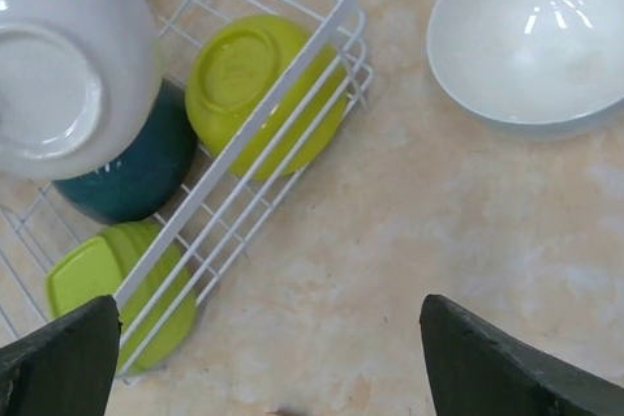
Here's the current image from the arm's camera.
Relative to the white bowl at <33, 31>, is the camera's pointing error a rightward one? Yes
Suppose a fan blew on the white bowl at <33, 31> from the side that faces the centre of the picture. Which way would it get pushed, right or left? Left
